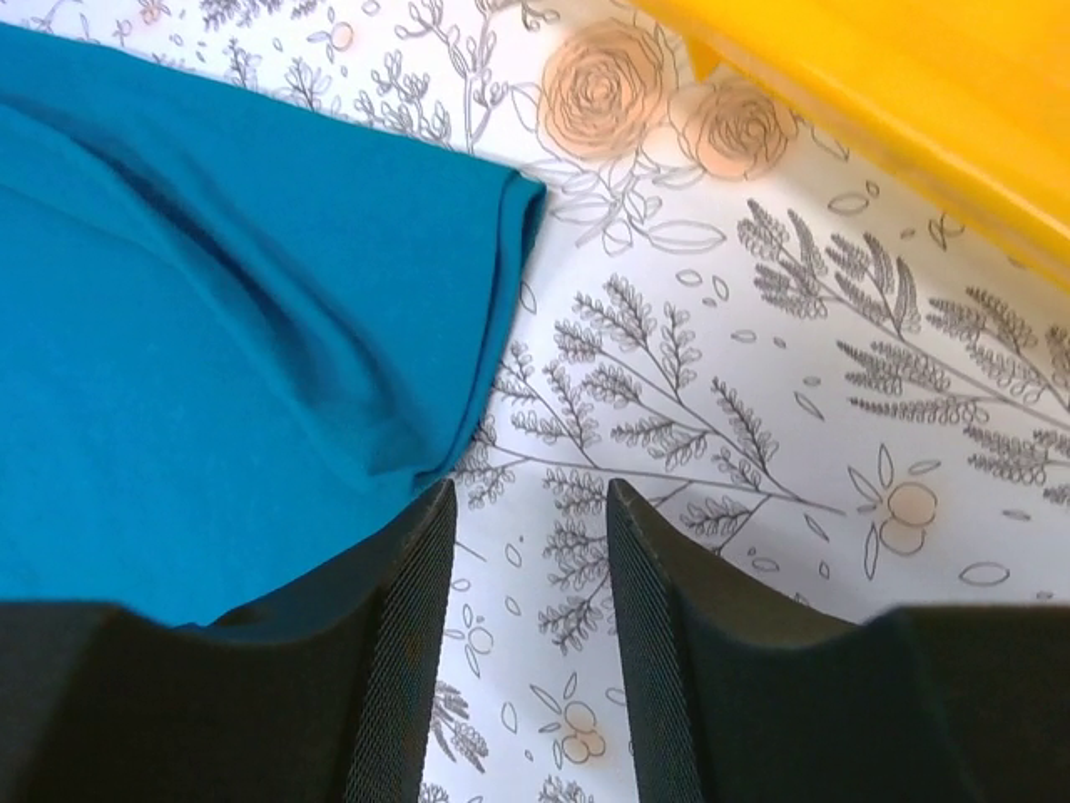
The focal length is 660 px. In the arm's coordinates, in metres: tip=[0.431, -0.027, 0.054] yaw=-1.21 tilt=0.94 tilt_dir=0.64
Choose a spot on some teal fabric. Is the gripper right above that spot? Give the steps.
Teal fabric: at (258, 291)
Where the gripper would land: (584, 478)
Gap right in the image ≈ -0.117 m
Gap up in the image ≈ 0.061 m
Image right, in the arm's axes = (cos(yaw), sin(yaw)) = (cos(-1.21), sin(-1.21)) = (0.353, -0.936)
Image up, in the arm's axes = (-sin(yaw), cos(yaw)) = (0.936, 0.353)
Move = gap right × image right + gap up × image up = -0.117 × (0.353, -0.936) + 0.061 × (0.936, 0.353) = (0.016, 0.131) m
Goal = tip + move = (0.431, -0.027) + (0.016, 0.131) = (0.447, 0.104) m
Length of the move = √(0.016² + 0.131²) = 0.132 m
Lined up (within 0.02 m)? 0.132 ≥ 0.02, so no
